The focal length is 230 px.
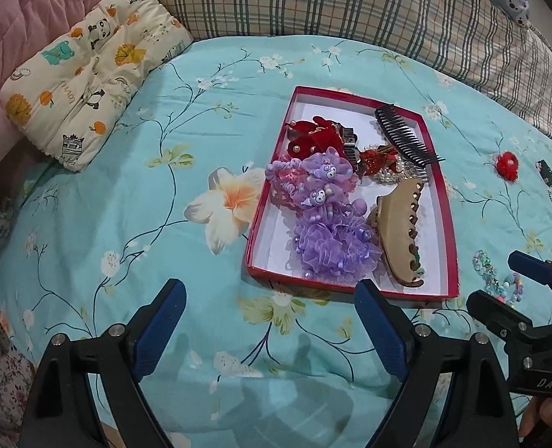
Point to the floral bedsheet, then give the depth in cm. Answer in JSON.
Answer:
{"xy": [128, 204], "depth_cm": 24.6}

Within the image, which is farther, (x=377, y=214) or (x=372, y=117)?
(x=372, y=117)

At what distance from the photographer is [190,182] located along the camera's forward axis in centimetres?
26.1

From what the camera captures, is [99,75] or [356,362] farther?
[99,75]

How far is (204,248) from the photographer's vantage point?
0.726 ft

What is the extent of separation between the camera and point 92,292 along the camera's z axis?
0.616 feet

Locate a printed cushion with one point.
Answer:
[90, 71]

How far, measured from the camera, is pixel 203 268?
0.210 metres

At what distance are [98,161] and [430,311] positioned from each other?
49.0 cm

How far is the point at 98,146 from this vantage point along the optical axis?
0.972ft

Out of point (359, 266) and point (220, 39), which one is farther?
point (220, 39)

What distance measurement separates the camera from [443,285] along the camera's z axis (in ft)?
0.649

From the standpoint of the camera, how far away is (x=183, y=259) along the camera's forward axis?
21.4 cm

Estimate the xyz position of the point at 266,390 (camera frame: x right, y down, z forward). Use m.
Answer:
(-0.006, 0.121, 0.139)

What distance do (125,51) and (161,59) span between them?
0.088 m

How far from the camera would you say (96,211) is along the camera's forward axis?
9.45 inches

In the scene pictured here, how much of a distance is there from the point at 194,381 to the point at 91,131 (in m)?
0.397

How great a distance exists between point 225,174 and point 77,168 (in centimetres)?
27.5

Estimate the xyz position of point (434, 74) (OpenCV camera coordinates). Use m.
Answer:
(0.360, -0.330, 0.354)
